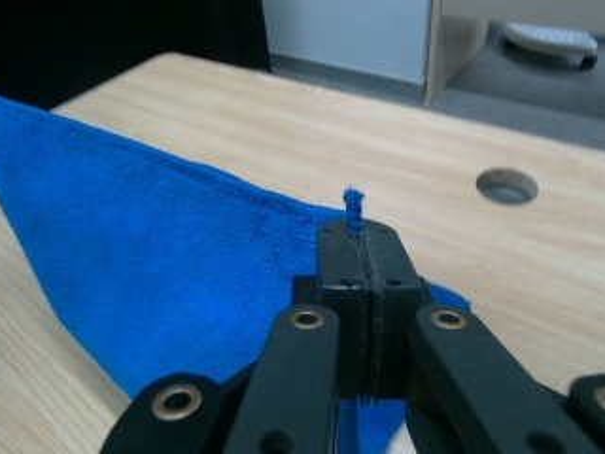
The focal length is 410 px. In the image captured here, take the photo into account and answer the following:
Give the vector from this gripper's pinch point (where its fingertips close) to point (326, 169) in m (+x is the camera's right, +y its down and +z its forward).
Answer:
(0.010, -0.061, 0.279)

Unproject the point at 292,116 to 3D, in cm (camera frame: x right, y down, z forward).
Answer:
(-1.2, -12.6, 46.9)

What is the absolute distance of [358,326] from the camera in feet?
0.25

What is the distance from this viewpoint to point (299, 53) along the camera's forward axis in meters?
1.84

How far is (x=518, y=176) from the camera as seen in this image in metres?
0.35

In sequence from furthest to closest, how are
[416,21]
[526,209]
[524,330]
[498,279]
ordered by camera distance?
[416,21]
[526,209]
[498,279]
[524,330]

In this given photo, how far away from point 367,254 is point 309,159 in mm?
324

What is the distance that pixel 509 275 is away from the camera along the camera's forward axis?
0.28 meters

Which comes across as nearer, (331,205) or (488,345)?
(488,345)

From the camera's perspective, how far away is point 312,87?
1.682 feet

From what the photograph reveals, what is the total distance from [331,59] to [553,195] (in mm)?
1580

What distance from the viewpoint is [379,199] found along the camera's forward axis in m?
0.35

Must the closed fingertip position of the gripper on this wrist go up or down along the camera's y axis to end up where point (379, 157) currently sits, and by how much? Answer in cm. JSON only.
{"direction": "up", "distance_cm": 7.3}

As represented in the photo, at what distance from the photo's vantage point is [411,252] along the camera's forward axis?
0.30 meters

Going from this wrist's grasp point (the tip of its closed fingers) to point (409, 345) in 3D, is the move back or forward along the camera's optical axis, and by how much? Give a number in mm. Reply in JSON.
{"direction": "back", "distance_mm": 39}

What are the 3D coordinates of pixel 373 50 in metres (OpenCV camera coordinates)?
(0.278, -0.692, 1.594)

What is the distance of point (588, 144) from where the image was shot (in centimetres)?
126.6

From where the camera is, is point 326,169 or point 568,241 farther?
point 326,169

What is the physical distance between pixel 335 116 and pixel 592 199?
26.0 centimetres

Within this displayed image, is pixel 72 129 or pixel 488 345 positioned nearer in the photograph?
pixel 488 345

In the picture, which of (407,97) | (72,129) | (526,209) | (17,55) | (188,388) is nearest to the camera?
(188,388)

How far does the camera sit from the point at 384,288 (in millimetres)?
74

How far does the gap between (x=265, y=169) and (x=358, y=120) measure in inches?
4.78

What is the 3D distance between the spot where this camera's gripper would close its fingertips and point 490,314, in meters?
0.19

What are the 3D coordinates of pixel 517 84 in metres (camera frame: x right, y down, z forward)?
(0.843, -0.561, 1.575)

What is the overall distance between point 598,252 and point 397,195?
152 mm

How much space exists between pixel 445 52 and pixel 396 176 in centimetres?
137.3
